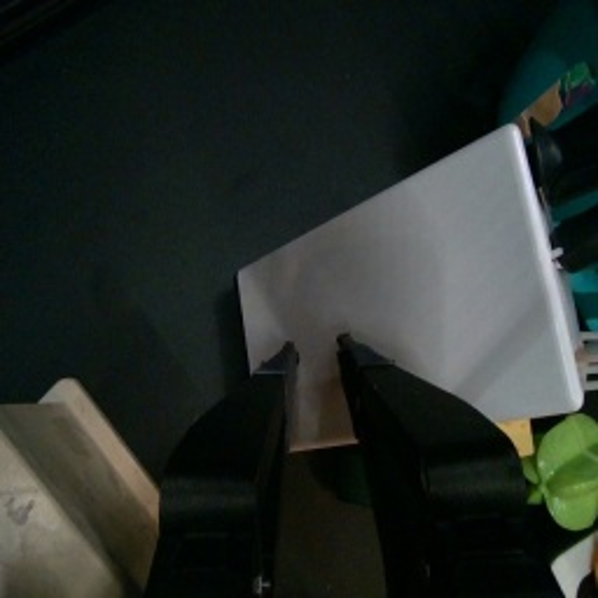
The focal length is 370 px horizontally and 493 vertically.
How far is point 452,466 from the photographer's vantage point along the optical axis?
7.1 cm

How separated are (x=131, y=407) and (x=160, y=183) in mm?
82

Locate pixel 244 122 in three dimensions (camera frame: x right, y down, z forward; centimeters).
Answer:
(-3.0, -7.3, 19.8)

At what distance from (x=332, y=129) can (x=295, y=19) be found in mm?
53

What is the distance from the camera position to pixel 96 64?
0.177 meters

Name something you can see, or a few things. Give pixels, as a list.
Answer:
- holder [66, 480]

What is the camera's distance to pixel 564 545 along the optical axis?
0.705 feet

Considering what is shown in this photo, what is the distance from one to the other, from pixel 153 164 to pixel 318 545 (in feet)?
0.553

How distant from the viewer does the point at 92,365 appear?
16.5cm

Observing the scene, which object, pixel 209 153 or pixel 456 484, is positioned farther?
pixel 209 153

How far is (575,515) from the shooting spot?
213 millimetres

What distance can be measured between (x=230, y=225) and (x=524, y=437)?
0.607 ft

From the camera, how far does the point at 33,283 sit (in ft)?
0.527

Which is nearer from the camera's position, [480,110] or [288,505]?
[288,505]

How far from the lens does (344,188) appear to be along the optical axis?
214 mm

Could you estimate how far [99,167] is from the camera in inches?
6.83

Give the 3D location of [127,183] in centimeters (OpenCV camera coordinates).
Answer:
(-8.4, -4.3, 17.7)
